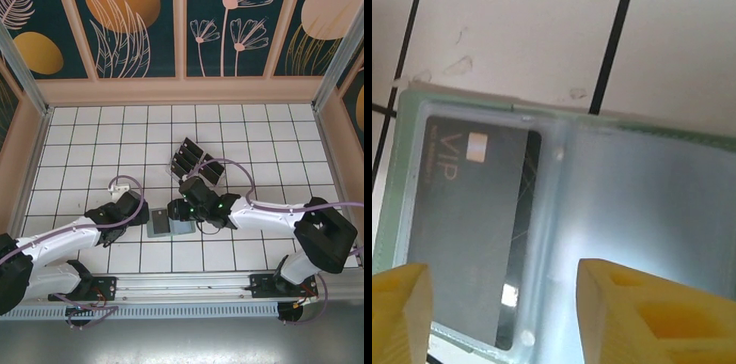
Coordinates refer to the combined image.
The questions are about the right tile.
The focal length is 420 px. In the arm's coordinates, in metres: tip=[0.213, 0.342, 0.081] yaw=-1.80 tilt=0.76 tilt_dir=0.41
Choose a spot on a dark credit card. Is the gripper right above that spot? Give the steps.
Dark credit card: pixel (468, 225)
Spot straight below the gripper: (597, 242)
Error right in the picture ~ -0.055 m
Error up in the picture ~ 0.005 m
Picture right, in the arm's axes = (cos(yaw), sin(yaw)) = (cos(-1.80), sin(-1.80)) = (-0.227, -0.974)
Picture up, in the arm's axes = (-sin(yaw), cos(yaw)) = (0.974, -0.227)
Move = error right * picture right + error up * picture up = -0.055 * (-0.227, -0.974) + 0.005 * (0.974, -0.227) = (0.017, 0.052) m
New position = tip + move = (0.213, 0.342) + (0.017, 0.052) = (0.230, 0.394) m
Length of the move = sqrt(0.017**2 + 0.052**2) = 0.055 m
Lined up (within 0.02 m)? 0.055 >= 0.02, so no
